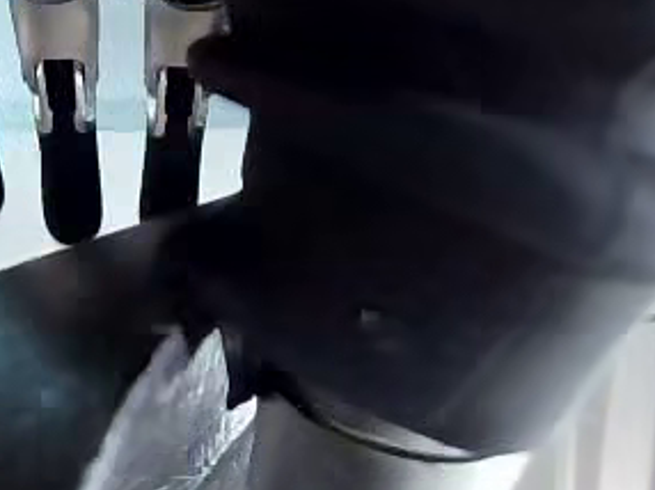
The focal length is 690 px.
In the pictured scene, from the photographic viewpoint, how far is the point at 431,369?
8.3 cm

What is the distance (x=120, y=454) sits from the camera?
7.0 centimetres

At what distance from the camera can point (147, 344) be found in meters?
0.078

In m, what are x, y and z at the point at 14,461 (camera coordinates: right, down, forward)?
(-0.030, 0.021, 0.063)

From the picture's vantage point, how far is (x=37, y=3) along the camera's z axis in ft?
0.374

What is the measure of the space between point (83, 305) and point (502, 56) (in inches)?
2.09

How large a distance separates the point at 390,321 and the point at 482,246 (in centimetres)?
1.4

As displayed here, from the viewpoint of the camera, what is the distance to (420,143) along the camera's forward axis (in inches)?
2.59

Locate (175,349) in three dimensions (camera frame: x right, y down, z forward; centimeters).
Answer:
(-1.8, 1.2, 8.0)

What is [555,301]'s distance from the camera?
0.074 m

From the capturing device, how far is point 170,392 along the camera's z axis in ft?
0.263

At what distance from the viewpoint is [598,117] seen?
0.203 ft

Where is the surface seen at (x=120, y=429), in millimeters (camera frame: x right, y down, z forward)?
(-22, 19, 69)

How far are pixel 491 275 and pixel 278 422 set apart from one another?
3.9 centimetres

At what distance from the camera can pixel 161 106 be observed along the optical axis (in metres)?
0.146

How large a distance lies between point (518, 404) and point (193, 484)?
0.152 feet

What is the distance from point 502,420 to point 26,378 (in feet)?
0.183
